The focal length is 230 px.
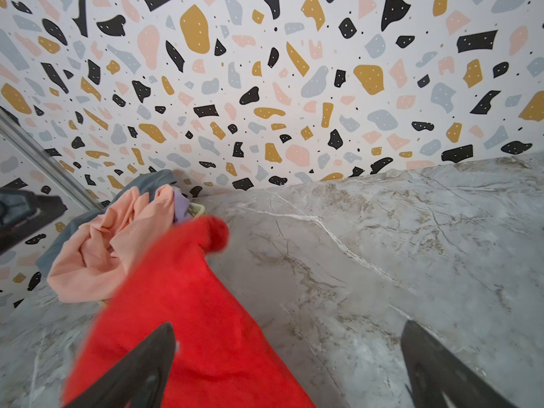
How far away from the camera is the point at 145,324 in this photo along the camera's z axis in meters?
0.244

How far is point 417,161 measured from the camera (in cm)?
47.6

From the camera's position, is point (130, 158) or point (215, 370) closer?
point (215, 370)

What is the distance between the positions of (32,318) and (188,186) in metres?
0.408

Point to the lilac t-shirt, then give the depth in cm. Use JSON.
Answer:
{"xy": [180, 205], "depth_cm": 46.3}

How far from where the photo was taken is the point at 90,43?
0.469 metres

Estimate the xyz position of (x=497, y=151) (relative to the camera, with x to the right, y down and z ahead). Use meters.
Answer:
(0.450, -0.098, 0.424)

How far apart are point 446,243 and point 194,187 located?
0.596 m

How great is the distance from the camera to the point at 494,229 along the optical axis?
0.322 metres

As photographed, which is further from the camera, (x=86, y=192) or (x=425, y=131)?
(x=86, y=192)

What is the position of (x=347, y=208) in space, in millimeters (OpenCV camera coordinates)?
(151, 9, 447)

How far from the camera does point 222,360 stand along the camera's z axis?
0.224 metres

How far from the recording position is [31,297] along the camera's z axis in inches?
22.83

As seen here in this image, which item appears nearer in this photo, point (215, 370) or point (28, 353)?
point (215, 370)

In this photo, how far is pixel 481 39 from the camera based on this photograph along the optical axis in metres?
0.329

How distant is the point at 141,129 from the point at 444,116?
657mm

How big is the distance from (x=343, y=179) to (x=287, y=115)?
18.1 centimetres

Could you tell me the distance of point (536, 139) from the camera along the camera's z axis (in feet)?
1.294
